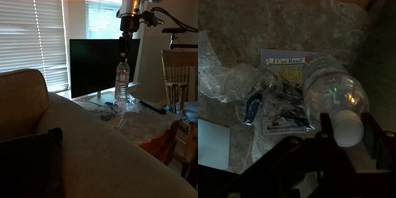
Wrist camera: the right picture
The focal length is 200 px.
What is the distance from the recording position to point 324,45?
0.502 m

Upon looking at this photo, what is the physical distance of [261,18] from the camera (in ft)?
1.552

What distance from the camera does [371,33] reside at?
465 millimetres

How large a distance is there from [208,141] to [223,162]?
0.079 m

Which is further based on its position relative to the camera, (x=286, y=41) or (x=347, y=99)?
(x=286, y=41)

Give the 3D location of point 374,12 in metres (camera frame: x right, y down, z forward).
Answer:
(0.190, -0.212, 0.483)

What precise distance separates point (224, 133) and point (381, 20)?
0.489 m

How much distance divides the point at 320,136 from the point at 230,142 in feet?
1.669

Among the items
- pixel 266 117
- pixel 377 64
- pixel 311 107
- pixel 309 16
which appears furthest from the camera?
pixel 266 117

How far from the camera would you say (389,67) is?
40.4 cm

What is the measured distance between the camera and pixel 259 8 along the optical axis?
1.527 ft

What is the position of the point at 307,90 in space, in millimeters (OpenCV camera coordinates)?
(11, -8, 207)

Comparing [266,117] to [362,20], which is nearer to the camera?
[362,20]

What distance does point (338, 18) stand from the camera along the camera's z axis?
0.483 meters

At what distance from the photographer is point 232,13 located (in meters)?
0.466

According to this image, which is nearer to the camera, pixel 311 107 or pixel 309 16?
pixel 311 107

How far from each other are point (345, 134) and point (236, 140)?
484mm

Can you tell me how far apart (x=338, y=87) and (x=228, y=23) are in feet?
1.260

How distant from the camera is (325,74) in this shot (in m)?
0.203

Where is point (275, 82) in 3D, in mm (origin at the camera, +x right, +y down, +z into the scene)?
(-52, -40, 498)

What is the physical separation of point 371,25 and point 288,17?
201 mm

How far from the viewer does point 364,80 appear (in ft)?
1.441

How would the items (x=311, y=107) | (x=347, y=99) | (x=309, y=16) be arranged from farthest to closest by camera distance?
(x=309, y=16)
(x=311, y=107)
(x=347, y=99)
